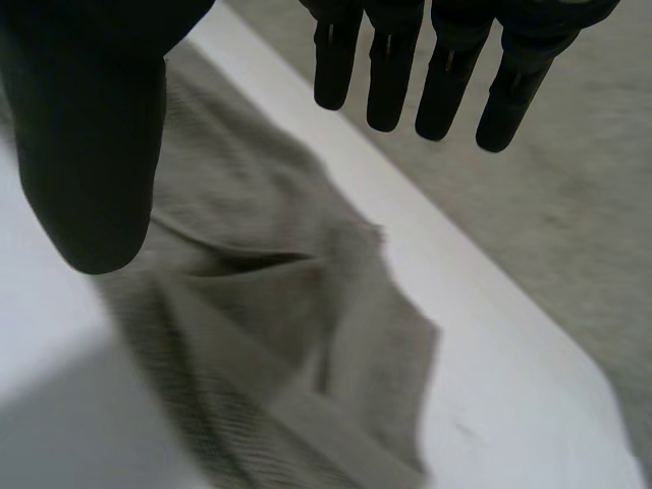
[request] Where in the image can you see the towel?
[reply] (274, 337)
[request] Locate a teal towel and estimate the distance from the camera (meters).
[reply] can't see any teal towel
